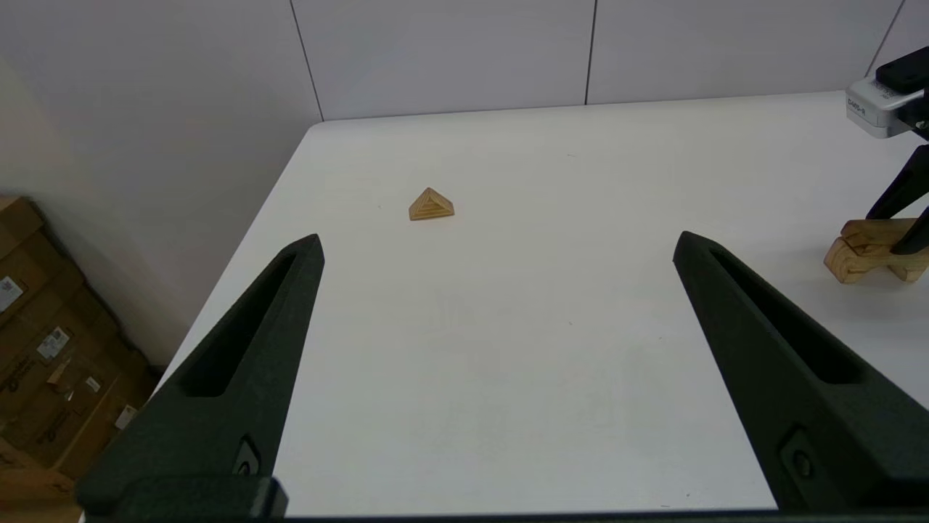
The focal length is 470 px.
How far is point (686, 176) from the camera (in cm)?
53.9
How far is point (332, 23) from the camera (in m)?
0.626
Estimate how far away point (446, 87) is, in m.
0.687
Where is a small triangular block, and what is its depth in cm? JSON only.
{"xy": [430, 205], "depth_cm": 49.9}
